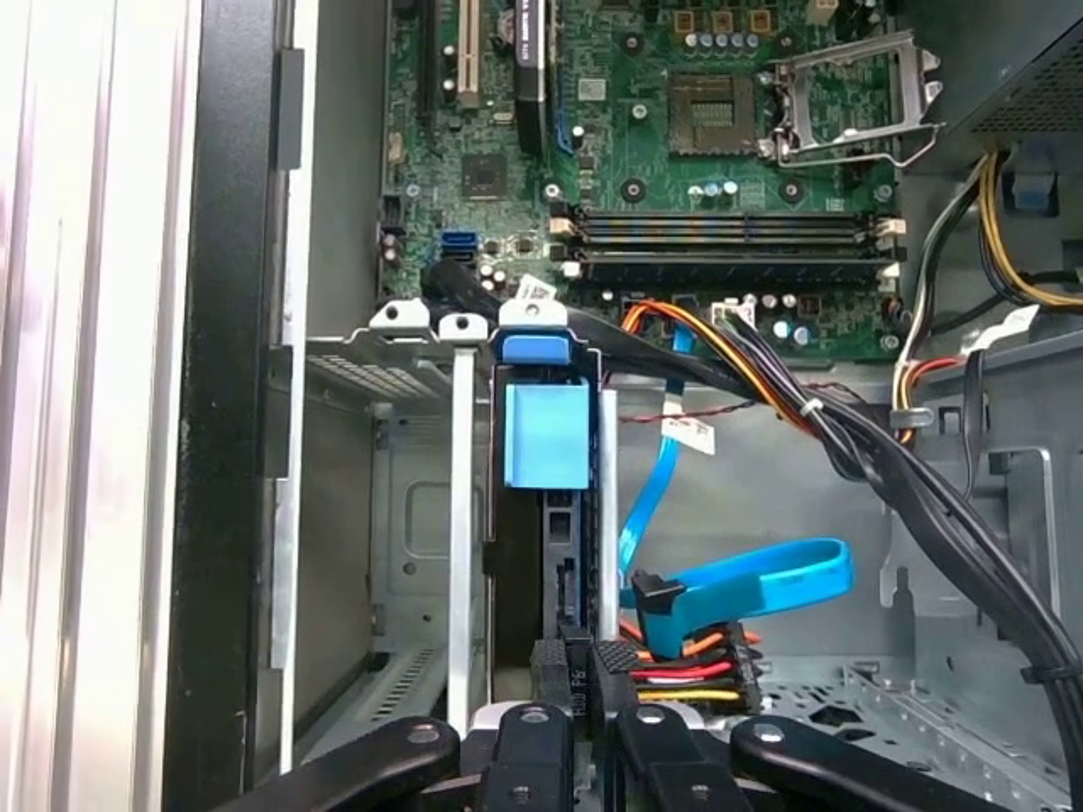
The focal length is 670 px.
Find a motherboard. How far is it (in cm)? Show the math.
Location: (679, 154)
Edge pixels: (384, 182), (894, 182)
Size in pixels = 894 - 384 = 510 px
Actual size ~ 24.2 cm
Depth = focal length * actual size / size in pixels = 670 * 24.2 / 510 = 31.8 cm
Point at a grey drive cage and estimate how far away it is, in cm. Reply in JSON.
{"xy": [415, 508], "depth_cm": 32.3}
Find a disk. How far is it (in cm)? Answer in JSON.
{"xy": [550, 442], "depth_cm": 16.8}
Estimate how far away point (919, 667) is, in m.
0.299
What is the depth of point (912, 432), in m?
0.280
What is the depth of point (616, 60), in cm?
32.5
